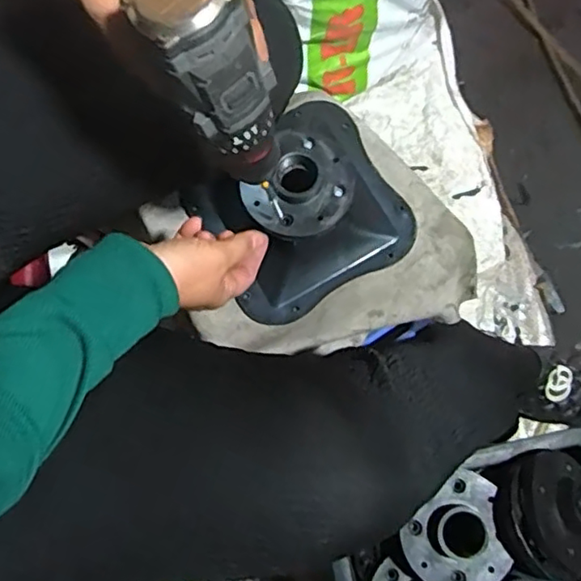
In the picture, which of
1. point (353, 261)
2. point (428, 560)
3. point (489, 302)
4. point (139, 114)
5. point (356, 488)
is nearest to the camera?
point (356, 488)

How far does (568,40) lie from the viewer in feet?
3.006

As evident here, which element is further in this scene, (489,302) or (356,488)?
(489,302)

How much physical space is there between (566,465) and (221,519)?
13.19 inches

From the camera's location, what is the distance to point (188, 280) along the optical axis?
1.366ft

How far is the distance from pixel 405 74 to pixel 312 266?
1.485ft

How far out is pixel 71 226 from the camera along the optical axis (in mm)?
503

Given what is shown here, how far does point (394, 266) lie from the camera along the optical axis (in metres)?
0.568

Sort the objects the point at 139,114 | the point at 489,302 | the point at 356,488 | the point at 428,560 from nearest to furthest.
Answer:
1. the point at 356,488
2. the point at 139,114
3. the point at 428,560
4. the point at 489,302

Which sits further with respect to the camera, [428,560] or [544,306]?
[544,306]

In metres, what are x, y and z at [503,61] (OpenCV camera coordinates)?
(0.321, -0.344, 0.906)

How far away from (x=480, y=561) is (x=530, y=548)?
4.4 centimetres

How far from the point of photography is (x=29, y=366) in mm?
337

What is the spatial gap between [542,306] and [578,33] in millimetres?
432

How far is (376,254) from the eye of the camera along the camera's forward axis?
0.572 metres

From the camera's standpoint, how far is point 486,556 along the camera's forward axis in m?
0.499

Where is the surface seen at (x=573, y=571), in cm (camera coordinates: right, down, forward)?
(22.5, 22.4, 48.0)

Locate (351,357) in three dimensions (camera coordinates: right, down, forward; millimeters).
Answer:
(44, 48, 436)

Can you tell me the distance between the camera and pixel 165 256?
0.403m

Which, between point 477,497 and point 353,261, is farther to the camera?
point 353,261

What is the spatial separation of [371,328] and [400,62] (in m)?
0.499

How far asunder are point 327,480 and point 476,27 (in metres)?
0.810

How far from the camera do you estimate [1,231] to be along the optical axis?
0.442 m
